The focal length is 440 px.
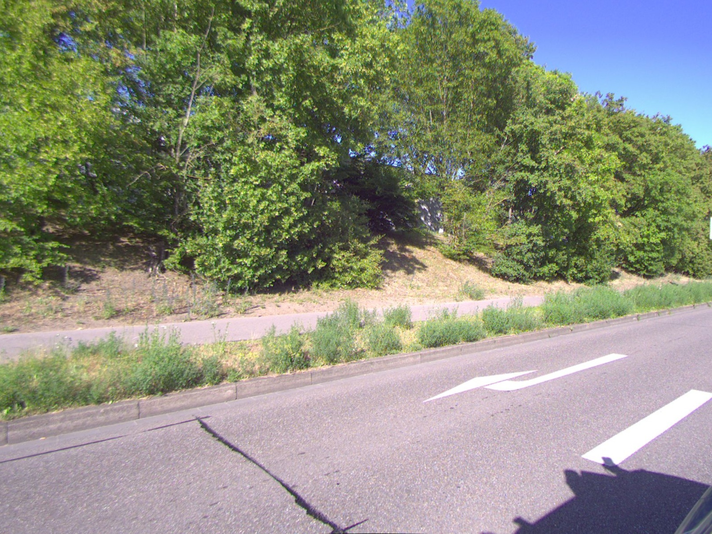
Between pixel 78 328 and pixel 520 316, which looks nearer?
pixel 78 328

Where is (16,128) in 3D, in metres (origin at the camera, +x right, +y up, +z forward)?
(-6.09, 2.39, 8.20)

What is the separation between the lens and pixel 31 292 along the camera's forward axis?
8.65m

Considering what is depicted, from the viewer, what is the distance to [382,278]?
44.6 feet

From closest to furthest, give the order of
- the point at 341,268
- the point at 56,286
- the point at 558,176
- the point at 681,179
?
the point at 56,286, the point at 341,268, the point at 558,176, the point at 681,179

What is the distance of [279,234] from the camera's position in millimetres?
10584

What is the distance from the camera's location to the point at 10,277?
8858 mm

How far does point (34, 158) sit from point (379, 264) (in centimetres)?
979

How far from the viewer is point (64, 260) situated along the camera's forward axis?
989 centimetres

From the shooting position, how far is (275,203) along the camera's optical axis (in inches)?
407

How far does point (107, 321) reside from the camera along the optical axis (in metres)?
8.14

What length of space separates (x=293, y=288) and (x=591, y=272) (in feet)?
52.3

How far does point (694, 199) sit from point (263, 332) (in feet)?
98.4

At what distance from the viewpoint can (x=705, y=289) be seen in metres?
16.6

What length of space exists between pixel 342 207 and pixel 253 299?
397 centimetres

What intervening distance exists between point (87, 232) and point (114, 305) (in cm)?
395

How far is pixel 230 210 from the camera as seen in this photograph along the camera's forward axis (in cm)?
978

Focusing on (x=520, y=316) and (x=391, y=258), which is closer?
(x=520, y=316)

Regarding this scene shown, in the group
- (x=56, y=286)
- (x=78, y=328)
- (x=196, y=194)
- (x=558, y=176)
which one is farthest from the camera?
(x=558, y=176)

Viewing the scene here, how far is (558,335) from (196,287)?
25.5ft

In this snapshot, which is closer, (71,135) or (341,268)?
(71,135)

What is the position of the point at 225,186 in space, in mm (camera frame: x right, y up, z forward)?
(-2736, 1638, 9435)

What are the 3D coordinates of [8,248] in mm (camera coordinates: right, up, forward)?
(-6469, 325, 8532)
